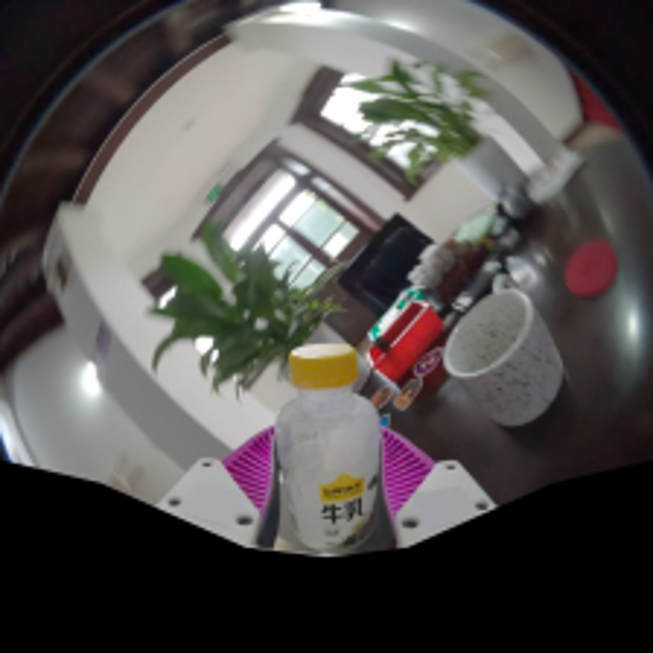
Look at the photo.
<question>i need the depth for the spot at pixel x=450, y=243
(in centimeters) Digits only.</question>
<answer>47.8</answer>
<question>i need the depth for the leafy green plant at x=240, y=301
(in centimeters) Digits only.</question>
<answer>45.6</answer>
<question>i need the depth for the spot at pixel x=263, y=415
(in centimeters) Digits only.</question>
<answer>136.9</answer>
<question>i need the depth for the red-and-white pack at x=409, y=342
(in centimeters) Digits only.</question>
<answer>40.5</answer>
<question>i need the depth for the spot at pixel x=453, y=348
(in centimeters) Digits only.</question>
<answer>20.8</answer>
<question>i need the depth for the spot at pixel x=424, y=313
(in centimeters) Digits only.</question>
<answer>39.7</answer>
